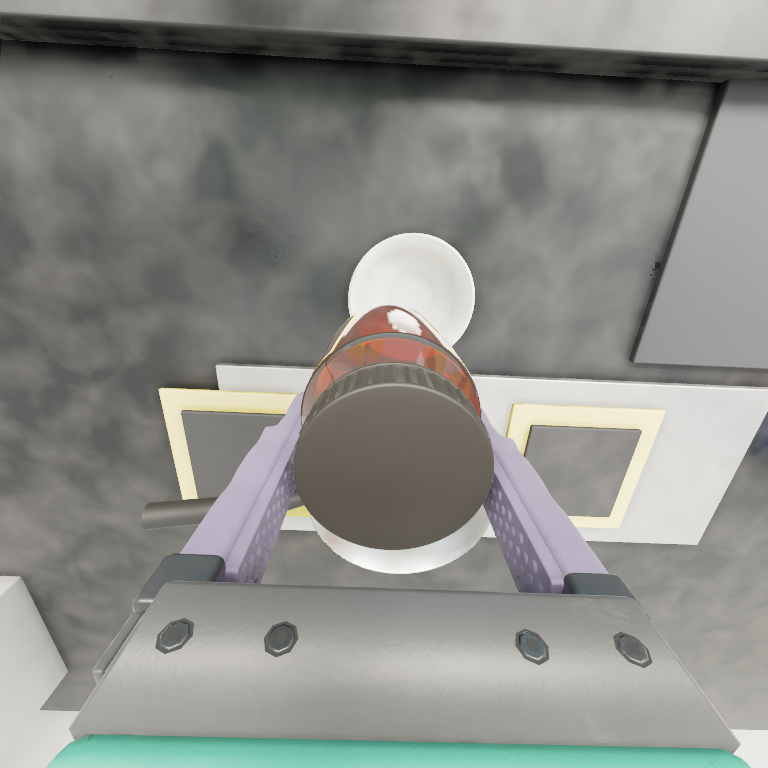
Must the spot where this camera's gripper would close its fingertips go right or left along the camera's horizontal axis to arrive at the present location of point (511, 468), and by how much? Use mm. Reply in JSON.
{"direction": "right", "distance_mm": 40}

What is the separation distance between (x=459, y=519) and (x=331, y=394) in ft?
0.18

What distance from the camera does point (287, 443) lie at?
0.387ft

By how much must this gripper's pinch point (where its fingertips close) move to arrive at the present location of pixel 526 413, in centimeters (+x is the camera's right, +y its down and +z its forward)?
(13.7, 1.5, 15.9)

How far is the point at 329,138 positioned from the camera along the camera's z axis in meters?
0.25

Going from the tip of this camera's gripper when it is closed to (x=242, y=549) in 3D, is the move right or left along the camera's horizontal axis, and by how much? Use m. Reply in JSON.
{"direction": "left", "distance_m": 0.034}

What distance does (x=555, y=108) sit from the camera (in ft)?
0.81

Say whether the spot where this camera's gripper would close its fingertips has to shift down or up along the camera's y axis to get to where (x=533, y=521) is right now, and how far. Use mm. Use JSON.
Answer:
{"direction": "down", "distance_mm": 23}

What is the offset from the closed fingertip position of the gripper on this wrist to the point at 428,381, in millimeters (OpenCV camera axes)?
(10, -14, -76)

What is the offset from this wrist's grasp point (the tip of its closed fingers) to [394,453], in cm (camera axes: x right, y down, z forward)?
(0.1, 0.6, -7.5)

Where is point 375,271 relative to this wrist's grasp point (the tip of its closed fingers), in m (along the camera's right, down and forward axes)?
(-0.009, -0.106, 0.109)

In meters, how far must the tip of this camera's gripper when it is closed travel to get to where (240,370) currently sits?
0.20

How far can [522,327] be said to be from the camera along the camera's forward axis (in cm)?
30.8

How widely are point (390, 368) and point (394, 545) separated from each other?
0.06 m

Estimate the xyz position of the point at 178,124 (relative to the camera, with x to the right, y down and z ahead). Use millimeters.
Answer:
(-154, -194, 251)

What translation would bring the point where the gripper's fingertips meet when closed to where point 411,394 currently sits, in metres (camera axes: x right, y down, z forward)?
(0.005, -0.011, -0.082)

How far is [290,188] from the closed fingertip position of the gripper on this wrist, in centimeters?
21.0

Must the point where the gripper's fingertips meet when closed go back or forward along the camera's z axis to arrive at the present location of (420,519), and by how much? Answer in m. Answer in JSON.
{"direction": "back", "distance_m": 0.066}

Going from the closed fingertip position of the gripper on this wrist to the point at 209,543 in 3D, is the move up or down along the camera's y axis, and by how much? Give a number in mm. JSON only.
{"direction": "down", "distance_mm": 23}

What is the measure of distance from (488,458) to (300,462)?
0.172 ft
